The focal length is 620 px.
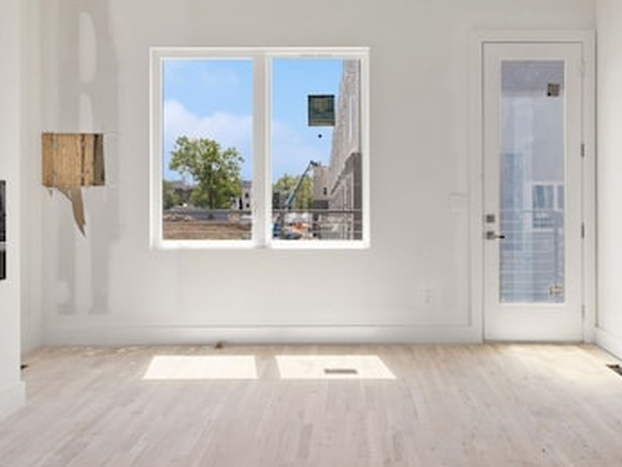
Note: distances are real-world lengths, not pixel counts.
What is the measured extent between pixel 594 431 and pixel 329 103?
9.37 ft

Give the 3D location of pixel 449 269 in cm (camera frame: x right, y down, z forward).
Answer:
(103, 26, 455)

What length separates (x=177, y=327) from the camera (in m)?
4.67

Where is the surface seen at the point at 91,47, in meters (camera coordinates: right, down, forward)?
(-1.59, -1.36, 4.56)

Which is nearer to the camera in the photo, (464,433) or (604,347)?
(464,433)

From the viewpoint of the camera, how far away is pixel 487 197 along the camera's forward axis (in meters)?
4.50

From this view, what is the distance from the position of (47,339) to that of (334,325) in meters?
2.08

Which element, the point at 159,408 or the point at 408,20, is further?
the point at 408,20

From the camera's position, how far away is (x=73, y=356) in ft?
14.4

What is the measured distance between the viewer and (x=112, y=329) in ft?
15.3

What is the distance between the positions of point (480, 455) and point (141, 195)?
302 cm

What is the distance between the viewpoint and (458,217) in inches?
178

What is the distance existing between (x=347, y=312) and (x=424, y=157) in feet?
4.18

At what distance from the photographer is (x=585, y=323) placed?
4527 millimetres

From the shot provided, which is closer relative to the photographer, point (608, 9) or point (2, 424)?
point (2, 424)

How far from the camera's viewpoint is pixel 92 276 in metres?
4.66

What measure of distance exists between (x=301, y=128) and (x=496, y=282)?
184 cm

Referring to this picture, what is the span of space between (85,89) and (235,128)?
3.64ft

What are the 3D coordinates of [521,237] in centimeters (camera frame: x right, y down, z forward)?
(157, 2, 454)

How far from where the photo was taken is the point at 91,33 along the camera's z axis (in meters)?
4.55

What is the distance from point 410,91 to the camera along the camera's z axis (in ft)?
14.7
